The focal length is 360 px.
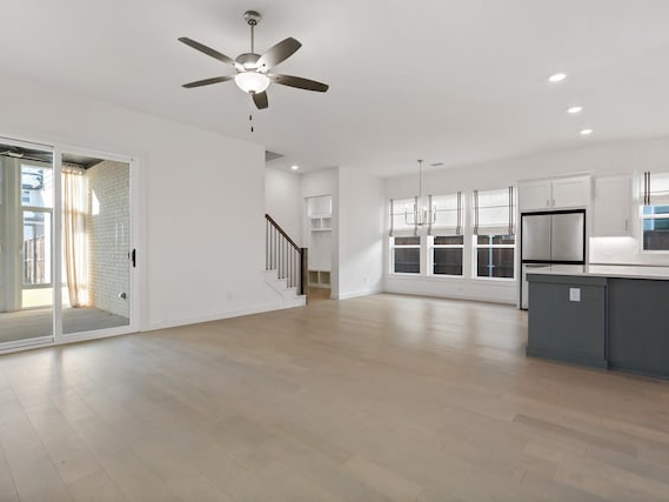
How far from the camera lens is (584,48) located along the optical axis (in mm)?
3442

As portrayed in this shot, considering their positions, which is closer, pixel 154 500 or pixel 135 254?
pixel 154 500

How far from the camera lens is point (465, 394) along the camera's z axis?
3.02 m

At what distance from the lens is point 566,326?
392cm

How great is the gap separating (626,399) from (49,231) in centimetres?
619

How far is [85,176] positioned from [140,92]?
4.75ft

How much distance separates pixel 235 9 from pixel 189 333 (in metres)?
3.95

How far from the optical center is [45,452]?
6.75 ft

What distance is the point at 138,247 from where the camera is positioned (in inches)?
195

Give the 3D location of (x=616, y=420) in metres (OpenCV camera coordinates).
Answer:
(1.98, 1.19, 2.61)

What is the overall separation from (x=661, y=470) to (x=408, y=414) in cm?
139

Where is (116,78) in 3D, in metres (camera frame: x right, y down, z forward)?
(-2.42, -1.92, 3.89)

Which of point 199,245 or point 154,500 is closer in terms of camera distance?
point 154,500

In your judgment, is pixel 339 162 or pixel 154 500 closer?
pixel 154 500

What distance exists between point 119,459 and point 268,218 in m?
5.27

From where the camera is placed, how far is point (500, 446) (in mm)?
2226

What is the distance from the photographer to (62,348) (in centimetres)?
415

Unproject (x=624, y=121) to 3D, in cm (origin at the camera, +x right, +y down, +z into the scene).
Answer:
(425, -190, 542)

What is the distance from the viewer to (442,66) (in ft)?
12.3

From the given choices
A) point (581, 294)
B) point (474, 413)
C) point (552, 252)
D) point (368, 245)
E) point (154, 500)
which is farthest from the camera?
point (368, 245)

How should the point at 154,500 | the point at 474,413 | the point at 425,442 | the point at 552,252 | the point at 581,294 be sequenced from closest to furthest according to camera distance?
the point at 154,500 → the point at 425,442 → the point at 474,413 → the point at 581,294 → the point at 552,252

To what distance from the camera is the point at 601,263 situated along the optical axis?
6.75 meters

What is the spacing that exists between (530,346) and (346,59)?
3.67m
